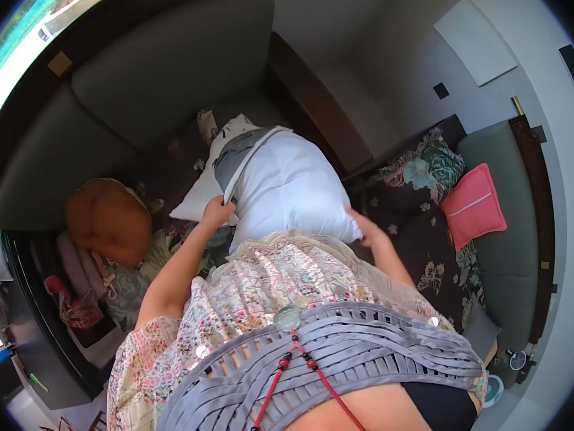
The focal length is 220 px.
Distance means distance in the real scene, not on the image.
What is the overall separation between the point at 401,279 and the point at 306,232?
236mm

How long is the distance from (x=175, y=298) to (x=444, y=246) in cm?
127.0

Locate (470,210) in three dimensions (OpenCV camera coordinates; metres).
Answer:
(0.919, -0.027, 0.816)

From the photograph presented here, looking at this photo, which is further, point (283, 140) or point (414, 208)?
point (414, 208)

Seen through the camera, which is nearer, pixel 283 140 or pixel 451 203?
pixel 283 140

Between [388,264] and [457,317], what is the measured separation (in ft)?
4.205

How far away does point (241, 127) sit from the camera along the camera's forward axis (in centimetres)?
81.0

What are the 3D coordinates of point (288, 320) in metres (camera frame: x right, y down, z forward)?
(0.002, 0.101, 0.195)

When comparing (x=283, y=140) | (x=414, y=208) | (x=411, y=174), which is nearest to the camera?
(x=283, y=140)

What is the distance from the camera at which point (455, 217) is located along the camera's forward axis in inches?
34.74

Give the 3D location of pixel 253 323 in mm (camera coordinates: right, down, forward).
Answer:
(-33, 106, 196)

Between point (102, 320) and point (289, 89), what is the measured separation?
1.241 meters

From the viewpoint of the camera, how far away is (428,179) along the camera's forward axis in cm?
79.6

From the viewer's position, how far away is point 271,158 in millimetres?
574

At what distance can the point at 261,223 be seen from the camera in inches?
19.78

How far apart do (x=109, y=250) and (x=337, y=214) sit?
85.2 cm

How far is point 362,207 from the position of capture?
3.361ft

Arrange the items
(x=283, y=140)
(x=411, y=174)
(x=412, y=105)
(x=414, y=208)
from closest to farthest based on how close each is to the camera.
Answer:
(x=283, y=140) < (x=411, y=174) < (x=414, y=208) < (x=412, y=105)

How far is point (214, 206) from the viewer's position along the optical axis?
0.493 metres

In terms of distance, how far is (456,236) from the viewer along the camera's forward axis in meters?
0.995

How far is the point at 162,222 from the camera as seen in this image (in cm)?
76.2

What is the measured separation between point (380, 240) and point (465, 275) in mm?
1163

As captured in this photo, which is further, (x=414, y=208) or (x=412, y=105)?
(x=412, y=105)
